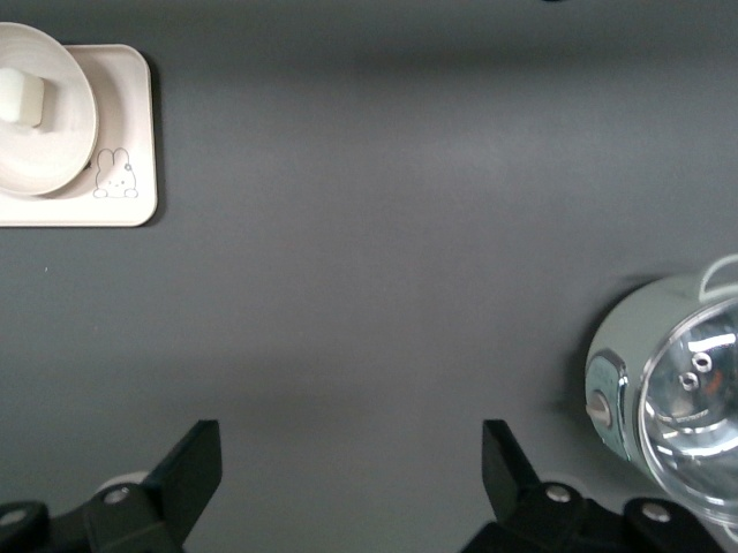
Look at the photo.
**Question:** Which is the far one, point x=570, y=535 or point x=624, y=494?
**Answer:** point x=624, y=494

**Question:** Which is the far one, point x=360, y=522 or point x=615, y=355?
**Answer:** point x=360, y=522

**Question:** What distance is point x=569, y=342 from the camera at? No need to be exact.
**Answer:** around 572 millimeters

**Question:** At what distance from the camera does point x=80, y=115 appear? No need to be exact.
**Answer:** around 560 millimeters

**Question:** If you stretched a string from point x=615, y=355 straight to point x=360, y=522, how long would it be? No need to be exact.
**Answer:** around 403 millimeters

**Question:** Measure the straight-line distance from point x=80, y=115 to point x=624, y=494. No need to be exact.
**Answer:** around 868 millimeters

